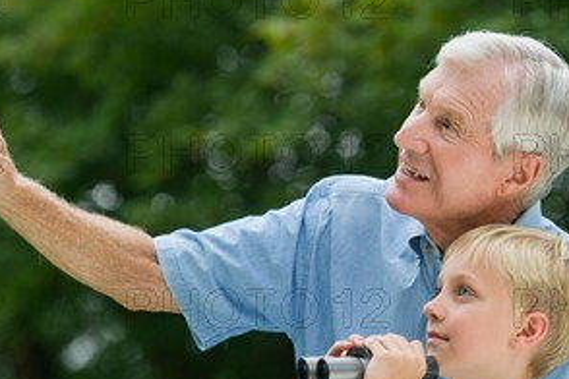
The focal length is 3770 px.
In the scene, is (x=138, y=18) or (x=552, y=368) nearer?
(x=552, y=368)

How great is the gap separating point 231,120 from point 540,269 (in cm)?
1324

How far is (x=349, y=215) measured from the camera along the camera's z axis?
6.81 meters

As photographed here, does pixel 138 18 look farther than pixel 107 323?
No

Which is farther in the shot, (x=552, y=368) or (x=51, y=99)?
(x=51, y=99)

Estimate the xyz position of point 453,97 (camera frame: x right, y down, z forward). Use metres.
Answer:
(0.28, -0.15, 6.25)

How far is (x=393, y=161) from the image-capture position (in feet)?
59.1

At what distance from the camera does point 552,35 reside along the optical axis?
1754 cm

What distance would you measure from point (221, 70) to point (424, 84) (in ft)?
46.4

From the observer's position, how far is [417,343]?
18.0 ft

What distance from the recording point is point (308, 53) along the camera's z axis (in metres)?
18.0

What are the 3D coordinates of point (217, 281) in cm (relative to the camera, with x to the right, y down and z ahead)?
(-12, 17, 690)

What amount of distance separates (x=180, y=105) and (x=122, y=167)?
1.04 metres

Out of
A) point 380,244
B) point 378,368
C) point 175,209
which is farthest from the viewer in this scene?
point 175,209

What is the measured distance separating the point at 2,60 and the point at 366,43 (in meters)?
3.39

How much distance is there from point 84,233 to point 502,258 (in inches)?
54.2

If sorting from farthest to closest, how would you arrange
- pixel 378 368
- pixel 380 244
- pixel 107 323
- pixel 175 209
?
pixel 107 323 > pixel 175 209 > pixel 380 244 > pixel 378 368

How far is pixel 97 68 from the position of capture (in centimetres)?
2051

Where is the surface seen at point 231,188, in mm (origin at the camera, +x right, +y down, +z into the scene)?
(-282, -5, 19972)

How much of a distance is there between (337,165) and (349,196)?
39.8ft

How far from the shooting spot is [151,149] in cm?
2004

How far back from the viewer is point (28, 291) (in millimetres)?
21260

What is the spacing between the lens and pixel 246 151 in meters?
18.5
